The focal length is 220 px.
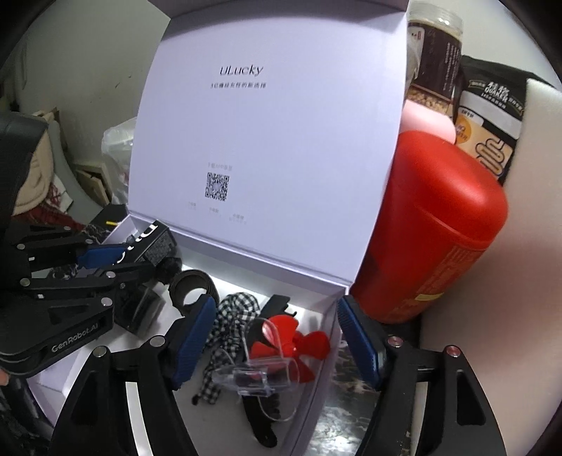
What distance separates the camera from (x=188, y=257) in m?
0.20

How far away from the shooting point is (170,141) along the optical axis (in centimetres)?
15.0

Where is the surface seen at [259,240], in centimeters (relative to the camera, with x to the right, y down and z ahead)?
(-1.3, 0.1, 15.3)

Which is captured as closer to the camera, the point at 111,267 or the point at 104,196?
the point at 111,267

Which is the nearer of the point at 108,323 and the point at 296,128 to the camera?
the point at 108,323

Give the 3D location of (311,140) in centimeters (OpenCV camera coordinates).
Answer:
(2.1, -6.1, 12.3)

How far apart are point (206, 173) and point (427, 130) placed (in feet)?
0.62

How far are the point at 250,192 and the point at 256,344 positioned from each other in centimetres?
10.5

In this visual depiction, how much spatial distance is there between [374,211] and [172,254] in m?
0.18

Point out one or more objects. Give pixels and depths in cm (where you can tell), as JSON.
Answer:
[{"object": "red container", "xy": [432, 225], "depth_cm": 9.6}, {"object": "black ring", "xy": [191, 286]}, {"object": "clear hair clip", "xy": [256, 375]}, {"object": "open white gift box", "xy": [281, 193], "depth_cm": 13.8}, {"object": "jar", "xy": [436, 53]}, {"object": "checked scrunchie", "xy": [228, 326], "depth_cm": 15.3}]

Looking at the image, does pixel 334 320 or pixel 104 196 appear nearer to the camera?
pixel 334 320

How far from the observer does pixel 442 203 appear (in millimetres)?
88

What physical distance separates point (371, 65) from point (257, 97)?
8.0 centimetres

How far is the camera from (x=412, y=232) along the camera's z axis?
11.1cm

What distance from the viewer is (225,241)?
16.2 centimetres

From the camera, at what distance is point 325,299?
6.50 inches

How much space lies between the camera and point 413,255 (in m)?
0.12

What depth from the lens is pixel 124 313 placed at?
5.61 inches
